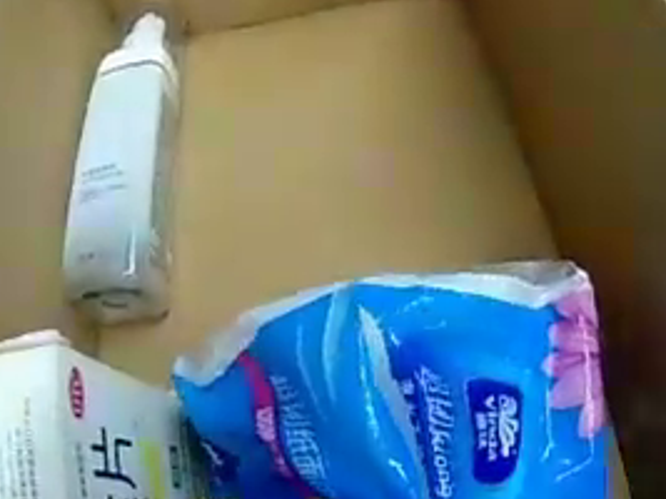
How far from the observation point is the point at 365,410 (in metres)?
0.081

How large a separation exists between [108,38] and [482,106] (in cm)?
14.6

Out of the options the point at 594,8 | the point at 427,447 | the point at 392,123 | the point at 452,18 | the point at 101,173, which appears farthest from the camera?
the point at 452,18

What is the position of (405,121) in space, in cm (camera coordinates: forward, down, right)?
(17.5, -4.4, 2.4)

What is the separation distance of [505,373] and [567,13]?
3.72 inches

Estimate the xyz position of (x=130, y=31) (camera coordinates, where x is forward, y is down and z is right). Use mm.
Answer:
(185, -85, -82)

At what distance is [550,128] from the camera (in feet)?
0.464

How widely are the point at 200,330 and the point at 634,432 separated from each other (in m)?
0.123

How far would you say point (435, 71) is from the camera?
18.4 cm

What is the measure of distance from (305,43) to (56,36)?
9.6 cm

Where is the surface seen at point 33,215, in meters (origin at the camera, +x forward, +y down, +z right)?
(0.128, -0.010, -0.082)

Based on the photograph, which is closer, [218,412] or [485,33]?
[218,412]

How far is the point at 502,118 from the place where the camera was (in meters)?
0.172

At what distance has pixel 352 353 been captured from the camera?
0.086 metres

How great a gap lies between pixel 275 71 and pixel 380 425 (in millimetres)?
150

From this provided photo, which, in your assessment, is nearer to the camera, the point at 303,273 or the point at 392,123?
the point at 303,273

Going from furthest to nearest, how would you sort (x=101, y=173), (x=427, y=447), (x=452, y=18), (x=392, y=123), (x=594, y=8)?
(x=452, y=18)
(x=392, y=123)
(x=101, y=173)
(x=594, y=8)
(x=427, y=447)

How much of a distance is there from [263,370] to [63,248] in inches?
3.38

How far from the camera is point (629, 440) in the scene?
11.5 cm

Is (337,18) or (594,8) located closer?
(594,8)

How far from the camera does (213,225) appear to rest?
0.164 m

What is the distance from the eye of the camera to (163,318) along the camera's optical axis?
15.2cm

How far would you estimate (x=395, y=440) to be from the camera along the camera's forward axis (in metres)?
0.078
